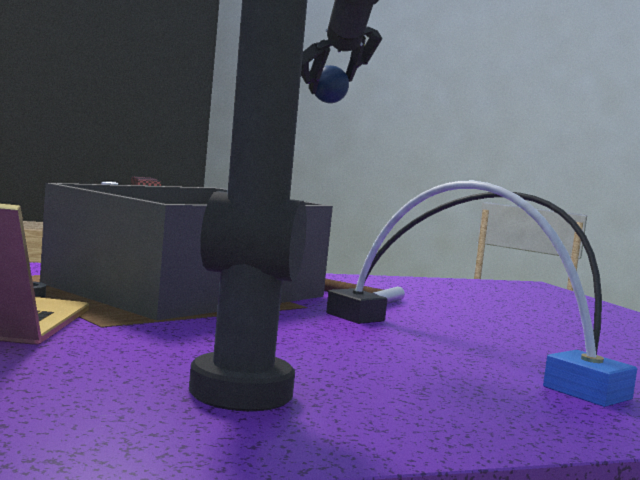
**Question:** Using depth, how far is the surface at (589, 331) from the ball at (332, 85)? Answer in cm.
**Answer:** ~50 centimetres

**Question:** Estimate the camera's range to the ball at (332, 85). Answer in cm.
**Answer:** It's 119 centimetres away.

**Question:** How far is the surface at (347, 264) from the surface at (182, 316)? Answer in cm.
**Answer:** roughly 390 centimetres

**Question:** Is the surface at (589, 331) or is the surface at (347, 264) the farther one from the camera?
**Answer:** That's the surface at (347, 264).

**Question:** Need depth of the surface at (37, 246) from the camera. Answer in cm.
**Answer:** Roughly 285 centimetres.

